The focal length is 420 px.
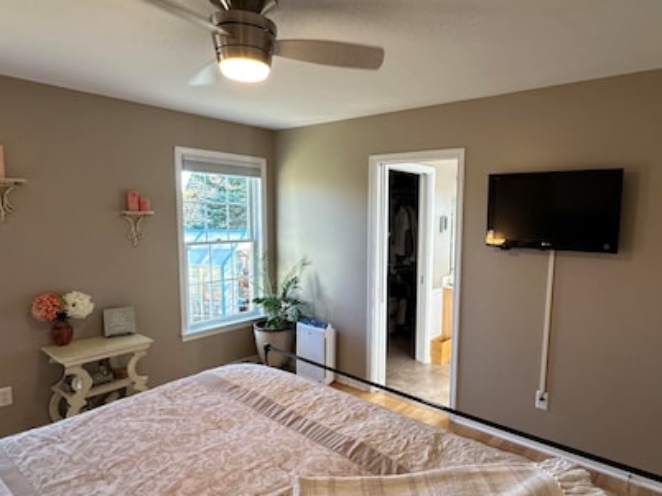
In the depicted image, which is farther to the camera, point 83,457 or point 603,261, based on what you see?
point 603,261

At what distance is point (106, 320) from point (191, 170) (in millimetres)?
1358

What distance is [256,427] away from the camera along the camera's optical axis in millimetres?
1742

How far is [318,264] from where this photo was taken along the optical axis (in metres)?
4.02

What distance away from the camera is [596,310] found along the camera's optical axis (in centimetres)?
237

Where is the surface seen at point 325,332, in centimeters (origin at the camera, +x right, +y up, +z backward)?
(-3, -75, -376)

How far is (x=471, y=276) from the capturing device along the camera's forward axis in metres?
2.94

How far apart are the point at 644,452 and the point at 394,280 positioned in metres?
3.11

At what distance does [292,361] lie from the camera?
13.1 ft

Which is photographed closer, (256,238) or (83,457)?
(83,457)

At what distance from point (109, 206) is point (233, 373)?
1775 mm

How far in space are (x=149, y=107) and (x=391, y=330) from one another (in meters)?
3.53

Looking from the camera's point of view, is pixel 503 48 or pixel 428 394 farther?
pixel 428 394

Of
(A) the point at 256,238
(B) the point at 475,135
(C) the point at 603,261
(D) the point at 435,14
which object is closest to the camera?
(D) the point at 435,14

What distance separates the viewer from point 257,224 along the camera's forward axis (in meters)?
4.29

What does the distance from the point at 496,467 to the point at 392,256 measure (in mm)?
3639

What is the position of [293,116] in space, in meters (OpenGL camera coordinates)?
(-0.29, 1.10, -3.65)

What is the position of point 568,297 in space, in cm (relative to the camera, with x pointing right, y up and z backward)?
(149, -31, -248)

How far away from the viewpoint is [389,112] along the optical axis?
3.37 meters

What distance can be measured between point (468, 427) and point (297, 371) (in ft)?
5.48

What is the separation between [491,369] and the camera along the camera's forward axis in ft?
9.40

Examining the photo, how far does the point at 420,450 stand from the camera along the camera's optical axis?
150cm

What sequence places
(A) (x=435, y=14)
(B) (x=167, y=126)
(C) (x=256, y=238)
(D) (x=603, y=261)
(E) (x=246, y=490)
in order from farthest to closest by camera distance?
(C) (x=256, y=238) > (B) (x=167, y=126) > (D) (x=603, y=261) > (A) (x=435, y=14) > (E) (x=246, y=490)
